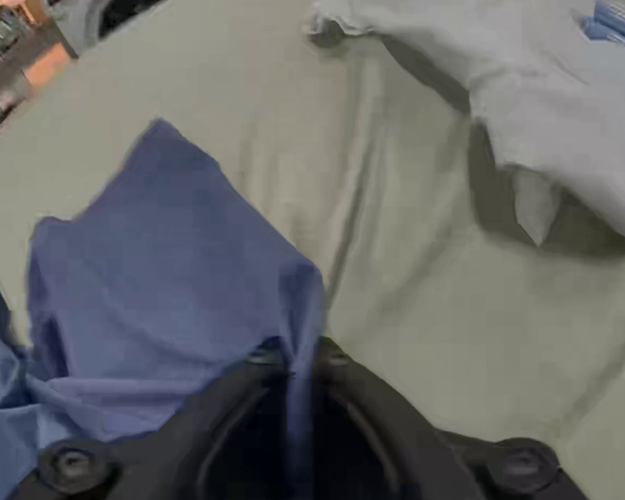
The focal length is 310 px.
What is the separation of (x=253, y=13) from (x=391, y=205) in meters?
0.341

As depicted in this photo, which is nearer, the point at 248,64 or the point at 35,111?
the point at 248,64

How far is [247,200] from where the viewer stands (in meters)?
0.169

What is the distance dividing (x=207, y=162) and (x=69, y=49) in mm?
1389

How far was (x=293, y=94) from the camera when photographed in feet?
0.625

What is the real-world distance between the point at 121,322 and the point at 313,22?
0.902ft

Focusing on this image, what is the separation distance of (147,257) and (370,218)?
156 mm

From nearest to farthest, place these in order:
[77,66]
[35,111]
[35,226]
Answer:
1. [35,226]
2. [35,111]
3. [77,66]

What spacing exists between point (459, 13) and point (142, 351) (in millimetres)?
303

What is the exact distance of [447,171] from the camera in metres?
0.137

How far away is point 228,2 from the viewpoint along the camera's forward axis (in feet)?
1.195

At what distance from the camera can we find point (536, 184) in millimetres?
101

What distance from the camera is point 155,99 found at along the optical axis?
0.240 metres

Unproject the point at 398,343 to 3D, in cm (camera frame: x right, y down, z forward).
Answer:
(3.3, 3.6, 11.2)

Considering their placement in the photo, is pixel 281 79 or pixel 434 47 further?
pixel 281 79

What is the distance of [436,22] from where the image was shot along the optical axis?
14.8 cm

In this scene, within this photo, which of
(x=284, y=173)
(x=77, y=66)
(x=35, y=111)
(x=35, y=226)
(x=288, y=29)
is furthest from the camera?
(x=77, y=66)

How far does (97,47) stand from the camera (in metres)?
0.486

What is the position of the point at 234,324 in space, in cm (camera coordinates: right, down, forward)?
(-4.2, 4.2, 16.5)

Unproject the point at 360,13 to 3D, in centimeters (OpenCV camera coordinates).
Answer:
(4.2, -18.9, 19.6)

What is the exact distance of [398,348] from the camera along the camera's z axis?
0.111m

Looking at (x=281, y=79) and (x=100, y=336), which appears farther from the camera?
(x=281, y=79)

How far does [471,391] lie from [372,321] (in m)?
0.048
